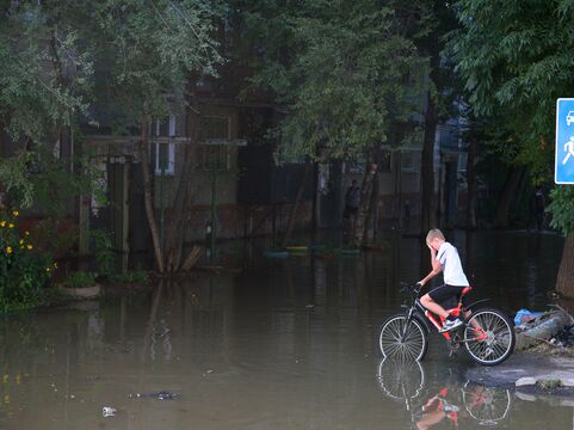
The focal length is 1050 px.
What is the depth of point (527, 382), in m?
10.492
